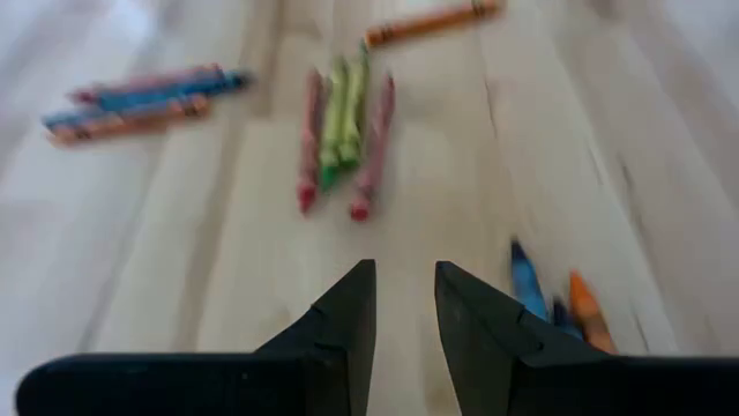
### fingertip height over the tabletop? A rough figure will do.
40mm

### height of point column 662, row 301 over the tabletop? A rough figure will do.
0mm

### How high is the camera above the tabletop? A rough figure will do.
143mm

